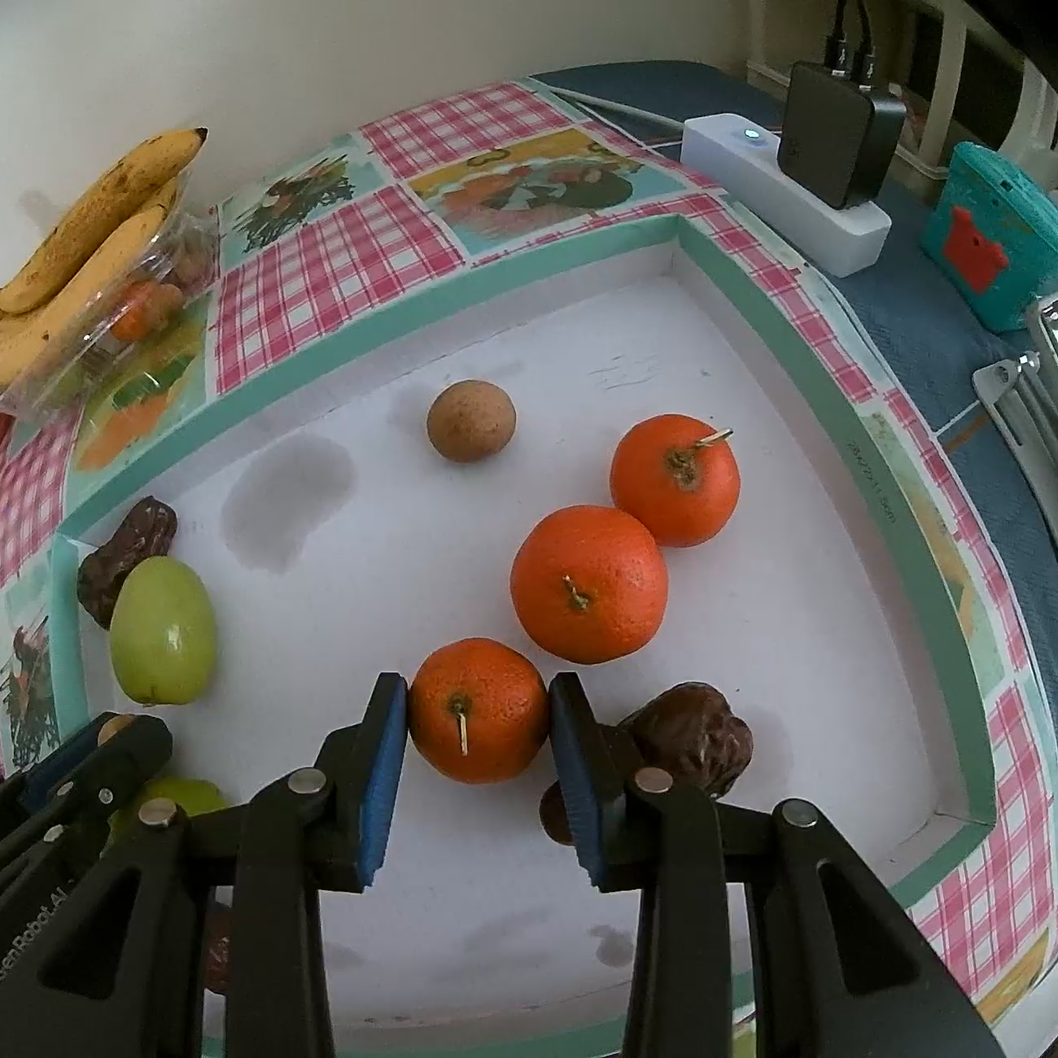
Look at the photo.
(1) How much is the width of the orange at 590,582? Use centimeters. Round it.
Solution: about 4 cm
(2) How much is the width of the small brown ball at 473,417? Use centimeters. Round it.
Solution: about 3 cm
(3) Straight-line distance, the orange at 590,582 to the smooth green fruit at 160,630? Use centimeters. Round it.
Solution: about 13 cm
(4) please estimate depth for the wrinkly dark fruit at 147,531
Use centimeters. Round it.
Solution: about 16 cm
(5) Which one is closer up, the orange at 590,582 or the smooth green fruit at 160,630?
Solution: the orange
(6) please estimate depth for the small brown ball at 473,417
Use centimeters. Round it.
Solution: about 14 cm
